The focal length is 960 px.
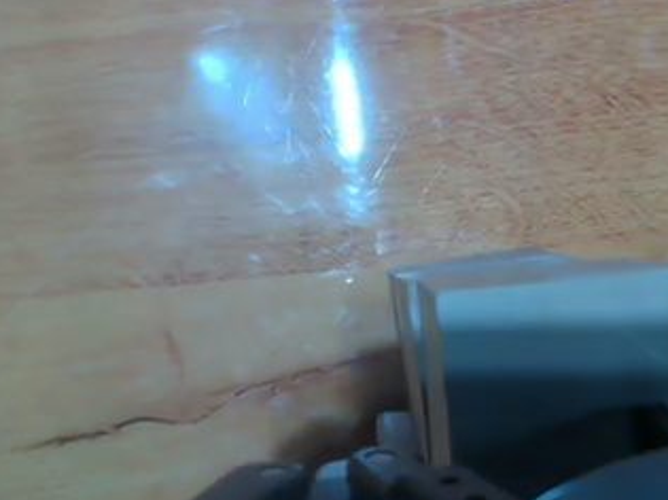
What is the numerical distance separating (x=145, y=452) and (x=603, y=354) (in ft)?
0.769

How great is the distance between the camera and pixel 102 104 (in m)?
0.389

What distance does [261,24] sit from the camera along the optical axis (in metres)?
0.388

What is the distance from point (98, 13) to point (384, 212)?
0.141m

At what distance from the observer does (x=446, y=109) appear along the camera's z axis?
0.389 m

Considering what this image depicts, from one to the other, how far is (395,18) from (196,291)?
0.138 metres

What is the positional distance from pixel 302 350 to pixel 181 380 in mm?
50

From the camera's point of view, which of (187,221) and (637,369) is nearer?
(637,369)

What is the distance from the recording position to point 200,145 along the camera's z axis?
0.390m

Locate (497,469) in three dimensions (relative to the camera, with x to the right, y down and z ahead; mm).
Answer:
(36, 49, 215)

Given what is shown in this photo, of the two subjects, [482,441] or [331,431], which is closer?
[482,441]

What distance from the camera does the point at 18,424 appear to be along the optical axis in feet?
1.293

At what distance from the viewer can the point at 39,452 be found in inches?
15.53

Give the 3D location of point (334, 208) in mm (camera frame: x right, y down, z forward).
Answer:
(0, -17, 391)

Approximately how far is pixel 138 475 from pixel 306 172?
0.140 m

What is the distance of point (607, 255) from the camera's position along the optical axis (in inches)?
15.42

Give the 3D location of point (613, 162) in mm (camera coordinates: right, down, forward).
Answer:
(115, -36, 390)

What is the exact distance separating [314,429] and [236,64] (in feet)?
0.499

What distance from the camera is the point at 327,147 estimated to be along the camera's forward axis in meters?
0.390

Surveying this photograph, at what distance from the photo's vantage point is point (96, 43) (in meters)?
0.388
